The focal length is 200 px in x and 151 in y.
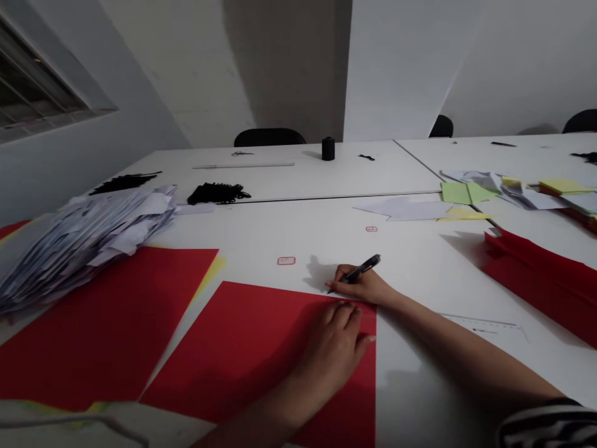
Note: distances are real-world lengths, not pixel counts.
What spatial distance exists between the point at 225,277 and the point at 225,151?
2.789 feet

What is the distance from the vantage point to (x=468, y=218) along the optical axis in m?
0.480

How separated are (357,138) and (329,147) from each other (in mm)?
317

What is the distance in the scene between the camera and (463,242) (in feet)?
1.379

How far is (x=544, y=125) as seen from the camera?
1.638 meters

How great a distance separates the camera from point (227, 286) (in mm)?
405

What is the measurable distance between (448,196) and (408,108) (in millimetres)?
633

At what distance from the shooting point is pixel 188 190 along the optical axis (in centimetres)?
69.3

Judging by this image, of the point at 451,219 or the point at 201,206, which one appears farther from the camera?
the point at 201,206

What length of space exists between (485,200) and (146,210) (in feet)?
2.911

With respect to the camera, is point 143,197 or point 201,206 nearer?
point 143,197

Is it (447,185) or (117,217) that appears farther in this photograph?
(447,185)

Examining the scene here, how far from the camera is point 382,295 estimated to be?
29.3cm

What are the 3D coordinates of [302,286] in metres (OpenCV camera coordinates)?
(0.011, 0.161, 0.381)

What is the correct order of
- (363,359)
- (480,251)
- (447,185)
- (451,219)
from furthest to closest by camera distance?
(447,185) → (451,219) → (480,251) → (363,359)

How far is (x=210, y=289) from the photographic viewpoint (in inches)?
15.79

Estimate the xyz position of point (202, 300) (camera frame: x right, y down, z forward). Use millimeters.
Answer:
(-173, 187, 388)

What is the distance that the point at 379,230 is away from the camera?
0.478m

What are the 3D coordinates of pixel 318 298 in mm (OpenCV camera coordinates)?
(39, 181, 357)

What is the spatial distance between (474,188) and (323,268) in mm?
606

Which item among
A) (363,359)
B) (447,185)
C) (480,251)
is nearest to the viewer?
(363,359)

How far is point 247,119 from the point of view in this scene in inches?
61.59

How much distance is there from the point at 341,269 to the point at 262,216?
1.035 ft
